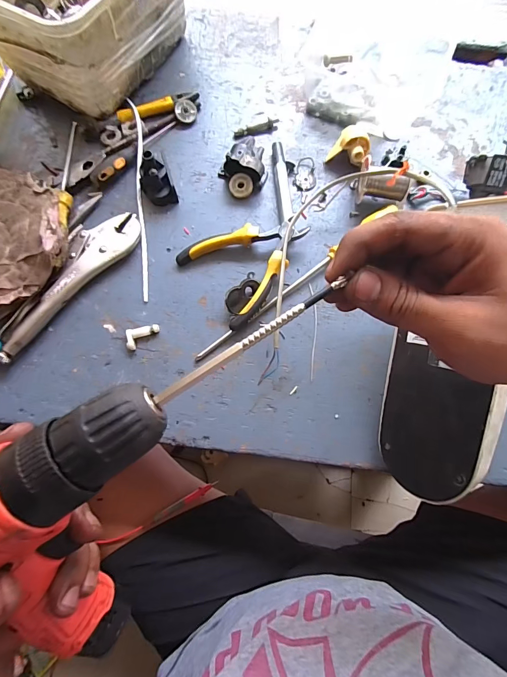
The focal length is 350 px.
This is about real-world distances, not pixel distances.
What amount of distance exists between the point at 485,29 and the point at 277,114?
2.469m

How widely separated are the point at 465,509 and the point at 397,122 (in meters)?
0.540

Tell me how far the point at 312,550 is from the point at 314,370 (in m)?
0.281

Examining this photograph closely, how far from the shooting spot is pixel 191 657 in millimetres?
409

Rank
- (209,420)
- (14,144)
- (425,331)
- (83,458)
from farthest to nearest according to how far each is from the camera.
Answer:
(14,144), (209,420), (425,331), (83,458)

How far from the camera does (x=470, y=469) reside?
0.289m

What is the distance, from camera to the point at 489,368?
7.06 inches

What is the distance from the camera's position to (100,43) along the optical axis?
386 mm

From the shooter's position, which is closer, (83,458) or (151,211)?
(83,458)

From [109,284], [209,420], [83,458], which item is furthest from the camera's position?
[109,284]

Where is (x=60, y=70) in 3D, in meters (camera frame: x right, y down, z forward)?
(-0.218, -0.302, 0.394)

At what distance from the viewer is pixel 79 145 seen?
47.5 cm

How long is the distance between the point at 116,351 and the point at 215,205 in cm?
22.4

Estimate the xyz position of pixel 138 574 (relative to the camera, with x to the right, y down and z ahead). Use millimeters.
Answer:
(-140, 287, 426)

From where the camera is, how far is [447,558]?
45.7cm

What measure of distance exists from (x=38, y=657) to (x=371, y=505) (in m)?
0.793

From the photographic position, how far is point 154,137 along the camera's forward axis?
47.5 centimetres

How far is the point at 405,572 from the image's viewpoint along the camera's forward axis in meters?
0.462

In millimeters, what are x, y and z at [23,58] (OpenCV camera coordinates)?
(-276, -336, 421)

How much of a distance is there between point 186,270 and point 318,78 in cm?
34.0

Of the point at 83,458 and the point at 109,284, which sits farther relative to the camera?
the point at 109,284

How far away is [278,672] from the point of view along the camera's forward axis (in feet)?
0.970

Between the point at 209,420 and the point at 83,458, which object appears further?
the point at 209,420
